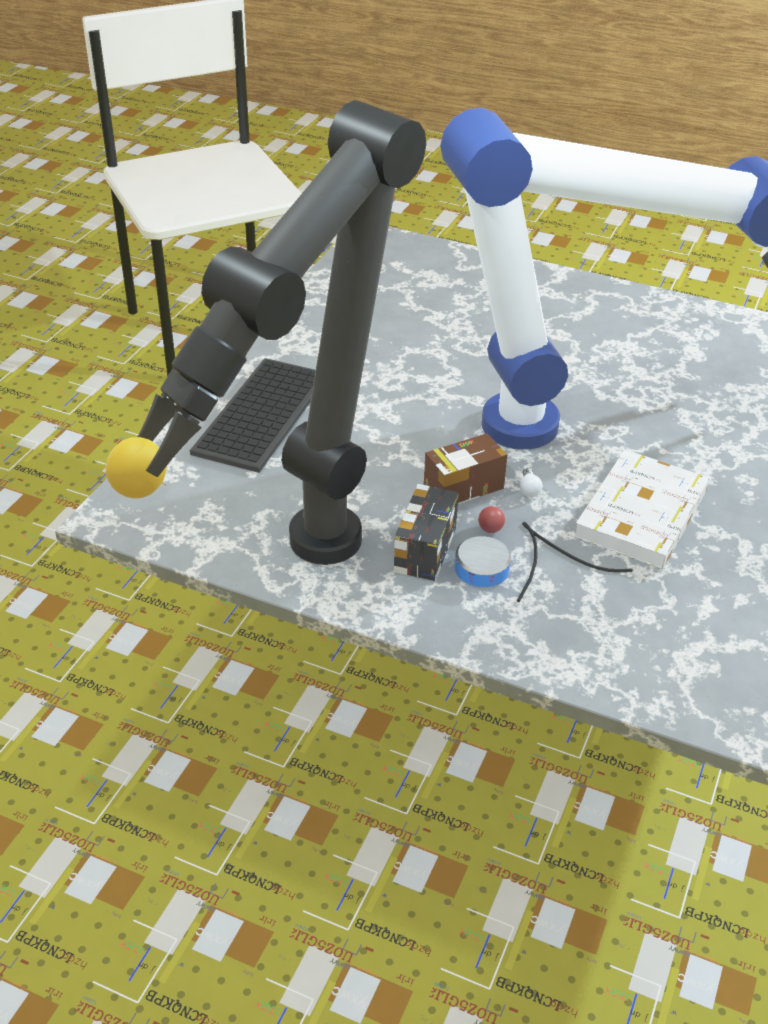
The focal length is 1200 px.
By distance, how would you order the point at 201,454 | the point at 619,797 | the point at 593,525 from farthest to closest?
the point at 619,797
the point at 201,454
the point at 593,525

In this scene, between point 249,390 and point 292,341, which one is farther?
point 292,341

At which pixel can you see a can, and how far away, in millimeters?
(482, 561), 1808 millimeters

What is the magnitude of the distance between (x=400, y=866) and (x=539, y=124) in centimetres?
307.8

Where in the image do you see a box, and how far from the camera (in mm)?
(425, 532), 1792 mm

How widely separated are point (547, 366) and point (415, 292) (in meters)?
0.567

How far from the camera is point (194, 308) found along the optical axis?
356.6 cm

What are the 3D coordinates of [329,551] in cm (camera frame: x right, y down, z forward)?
(-8.3, 6.0, 182.4)

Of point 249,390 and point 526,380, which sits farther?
point 249,390

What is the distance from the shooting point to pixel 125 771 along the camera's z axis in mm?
2306

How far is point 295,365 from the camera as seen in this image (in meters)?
2.228

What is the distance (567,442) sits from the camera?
2.089 meters

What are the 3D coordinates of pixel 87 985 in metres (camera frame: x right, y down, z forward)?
(-0.491, 0.783, 1.982)

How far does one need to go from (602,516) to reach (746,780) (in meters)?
0.750

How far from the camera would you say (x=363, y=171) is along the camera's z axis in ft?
4.907

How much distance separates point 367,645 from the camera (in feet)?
5.741

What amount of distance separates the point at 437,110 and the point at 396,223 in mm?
754

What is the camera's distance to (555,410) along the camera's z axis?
2.100 m

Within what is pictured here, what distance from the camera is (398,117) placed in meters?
1.503
